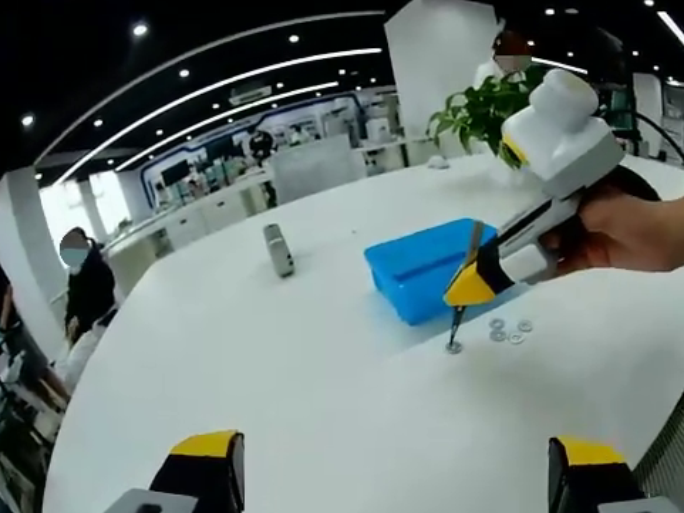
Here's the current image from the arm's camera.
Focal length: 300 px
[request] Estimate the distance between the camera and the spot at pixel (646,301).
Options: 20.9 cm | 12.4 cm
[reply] 20.9 cm
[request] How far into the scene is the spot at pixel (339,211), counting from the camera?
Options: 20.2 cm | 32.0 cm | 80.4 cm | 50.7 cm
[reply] 80.4 cm
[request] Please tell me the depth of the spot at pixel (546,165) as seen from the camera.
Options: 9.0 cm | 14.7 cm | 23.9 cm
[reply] 14.7 cm
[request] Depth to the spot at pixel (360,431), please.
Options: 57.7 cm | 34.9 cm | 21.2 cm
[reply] 21.2 cm
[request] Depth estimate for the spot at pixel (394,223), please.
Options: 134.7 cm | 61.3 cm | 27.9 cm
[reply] 61.3 cm
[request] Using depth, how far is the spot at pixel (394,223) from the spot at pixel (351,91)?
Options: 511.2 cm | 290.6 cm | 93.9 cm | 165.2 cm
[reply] 511.2 cm
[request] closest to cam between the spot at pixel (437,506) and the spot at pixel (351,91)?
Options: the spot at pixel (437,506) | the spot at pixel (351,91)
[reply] the spot at pixel (437,506)
